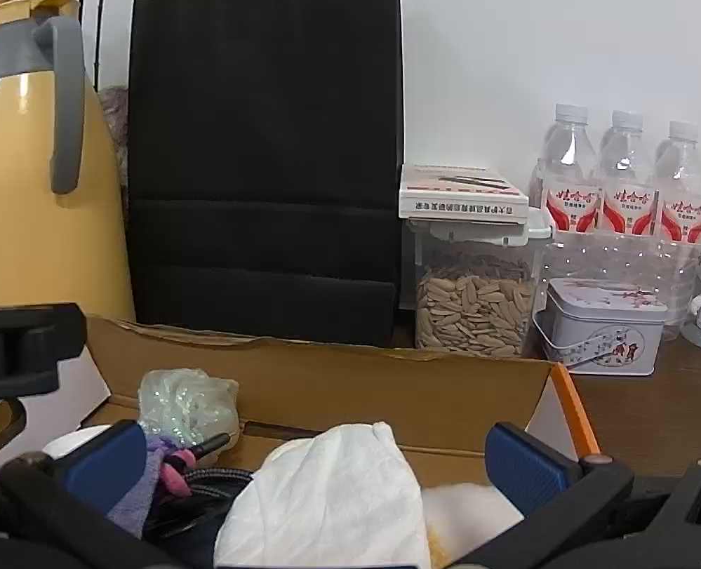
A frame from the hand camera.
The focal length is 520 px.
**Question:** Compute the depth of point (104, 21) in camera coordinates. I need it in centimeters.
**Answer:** 51.2 cm

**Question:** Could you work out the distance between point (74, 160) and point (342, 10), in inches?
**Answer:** 9.3 in

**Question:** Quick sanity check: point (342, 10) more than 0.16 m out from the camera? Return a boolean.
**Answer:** true

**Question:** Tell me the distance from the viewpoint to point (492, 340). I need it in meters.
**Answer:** 0.426 m

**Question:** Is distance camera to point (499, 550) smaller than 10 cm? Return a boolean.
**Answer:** true

